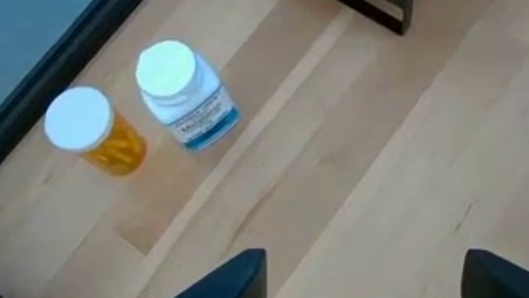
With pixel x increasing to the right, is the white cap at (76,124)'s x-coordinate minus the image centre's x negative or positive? negative
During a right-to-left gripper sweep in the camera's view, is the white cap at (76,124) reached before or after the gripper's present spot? after
